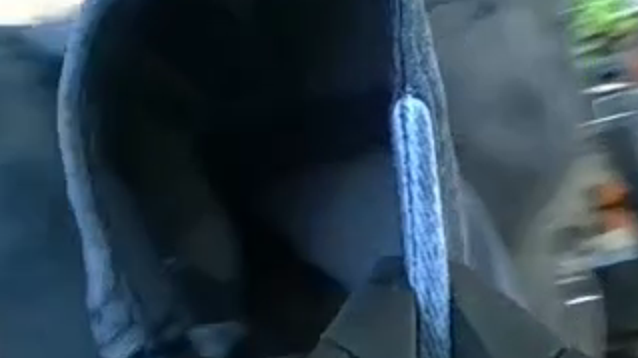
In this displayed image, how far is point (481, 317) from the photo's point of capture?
0.269 ft

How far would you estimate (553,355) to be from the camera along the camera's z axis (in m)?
0.071

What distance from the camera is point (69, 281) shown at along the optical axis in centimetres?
20.0

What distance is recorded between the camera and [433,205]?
0.093 m

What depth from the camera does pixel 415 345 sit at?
0.075m

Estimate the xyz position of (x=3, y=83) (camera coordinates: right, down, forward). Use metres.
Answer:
(-0.092, -0.028, 0.197)

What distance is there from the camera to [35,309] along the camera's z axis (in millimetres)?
189

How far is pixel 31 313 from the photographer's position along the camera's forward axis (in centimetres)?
18.8

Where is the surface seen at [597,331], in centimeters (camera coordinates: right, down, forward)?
(26.8, 14.7, 60.2)

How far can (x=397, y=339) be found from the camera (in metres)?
0.076

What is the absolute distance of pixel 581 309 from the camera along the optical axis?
0.604 metres
